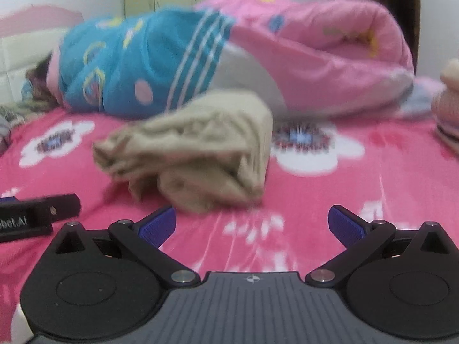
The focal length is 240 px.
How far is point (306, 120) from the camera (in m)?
0.54
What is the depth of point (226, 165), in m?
0.28
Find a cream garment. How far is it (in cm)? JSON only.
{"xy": [204, 154], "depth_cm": 26.3}
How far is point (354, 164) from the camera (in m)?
0.38
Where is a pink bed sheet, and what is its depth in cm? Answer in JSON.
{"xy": [391, 170], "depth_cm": 36.1}
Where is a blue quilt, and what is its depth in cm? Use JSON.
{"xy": [140, 66], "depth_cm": 49.7}
